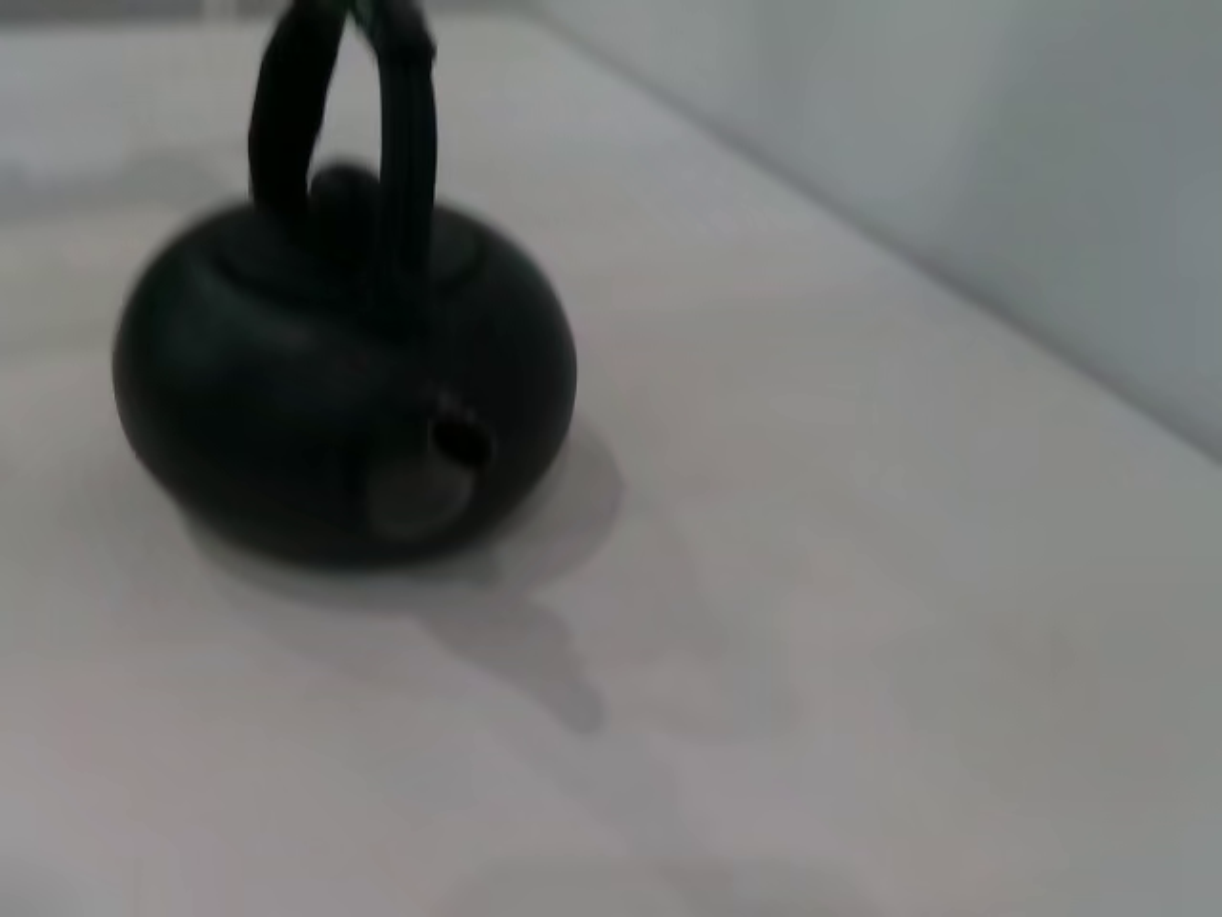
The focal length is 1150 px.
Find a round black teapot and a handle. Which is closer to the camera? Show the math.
Round black teapot: at (346, 362), depth ≈ 28.2 cm
Handle: at (298, 62), depth ≈ 31.1 cm
Comparison: 28.2 < 31.1
Answer: round black teapot
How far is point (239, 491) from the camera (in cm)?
29.3
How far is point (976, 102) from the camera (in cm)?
47.2
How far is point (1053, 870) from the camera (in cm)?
27.3
